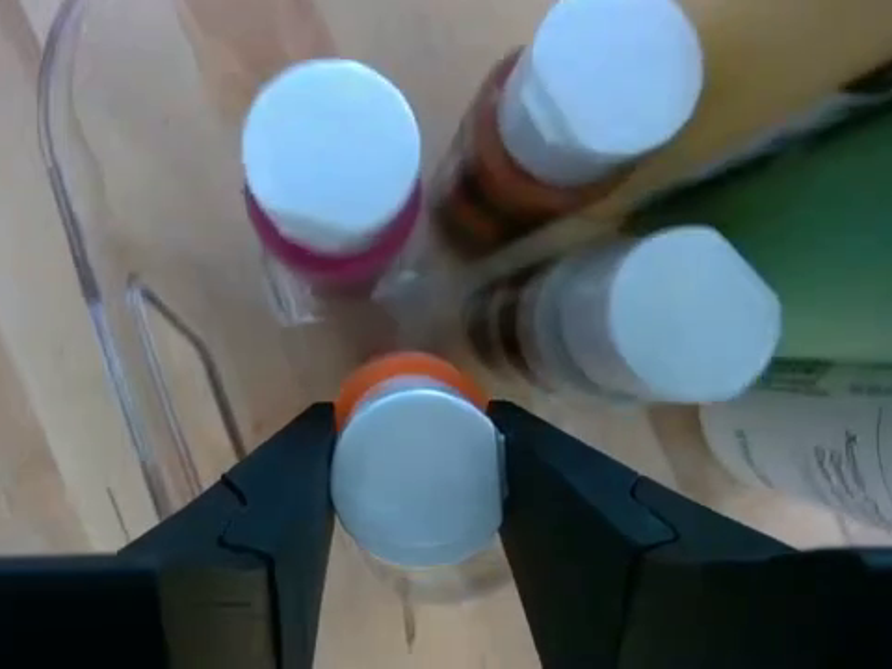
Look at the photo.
How far from the camera would you say the white cap @ column 329, row 132 is? No need to be exact. Write numbers in words.
=> Three inches
How wide do my fingers need to spread to hold the white cap @ column 329, row 132? No need to be exact. Write numbers in words.
=> One inch
